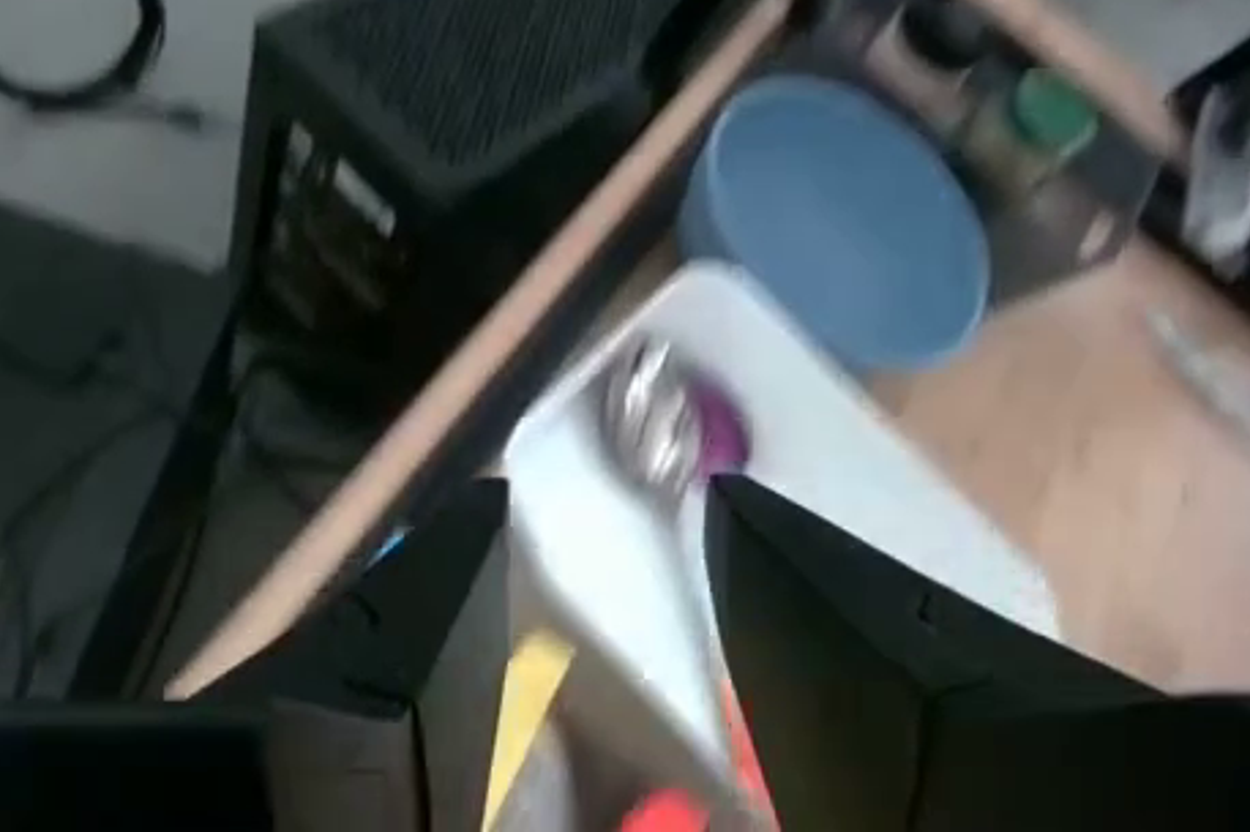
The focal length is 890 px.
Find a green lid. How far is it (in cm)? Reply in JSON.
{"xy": [1049, 107], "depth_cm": 42.4}
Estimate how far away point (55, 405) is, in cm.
70.0
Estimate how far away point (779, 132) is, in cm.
42.7
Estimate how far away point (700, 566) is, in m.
0.365
